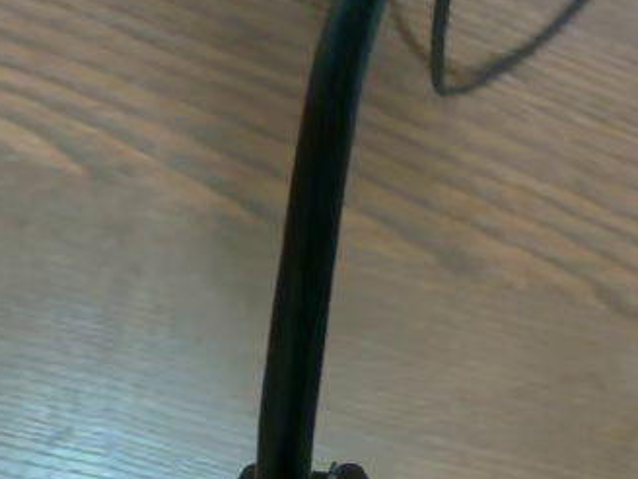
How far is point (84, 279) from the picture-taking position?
0.262 metres

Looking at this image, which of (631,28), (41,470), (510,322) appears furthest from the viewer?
(631,28)

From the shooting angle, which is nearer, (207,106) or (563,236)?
(207,106)

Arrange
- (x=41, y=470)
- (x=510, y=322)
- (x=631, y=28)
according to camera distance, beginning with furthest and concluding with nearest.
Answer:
(x=631, y=28)
(x=510, y=322)
(x=41, y=470)

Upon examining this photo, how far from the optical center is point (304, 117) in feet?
0.898

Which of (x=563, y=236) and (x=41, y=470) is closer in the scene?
(x=41, y=470)

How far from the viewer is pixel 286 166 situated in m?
0.284

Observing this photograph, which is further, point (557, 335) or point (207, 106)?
point (557, 335)

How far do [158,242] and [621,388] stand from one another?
229 millimetres

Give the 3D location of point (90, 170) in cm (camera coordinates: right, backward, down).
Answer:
(-9.7, -26.7, -2.9)

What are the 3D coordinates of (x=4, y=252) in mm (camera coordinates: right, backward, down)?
(-130, -257, 5)

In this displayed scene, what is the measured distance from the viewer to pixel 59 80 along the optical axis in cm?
26.9

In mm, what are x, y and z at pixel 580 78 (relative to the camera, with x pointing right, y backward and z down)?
(128, -316, -78)

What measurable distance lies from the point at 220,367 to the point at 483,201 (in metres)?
0.143

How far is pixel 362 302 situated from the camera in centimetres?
28.3

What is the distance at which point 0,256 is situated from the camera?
0.256 m

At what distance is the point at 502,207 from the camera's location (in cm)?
30.1

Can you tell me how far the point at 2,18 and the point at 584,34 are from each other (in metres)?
0.269

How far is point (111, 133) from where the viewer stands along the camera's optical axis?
27.0 centimetres

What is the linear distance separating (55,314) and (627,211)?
27.0 cm

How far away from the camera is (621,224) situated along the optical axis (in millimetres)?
312

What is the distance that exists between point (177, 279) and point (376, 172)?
0.330 feet

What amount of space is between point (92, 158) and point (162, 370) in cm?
9.5
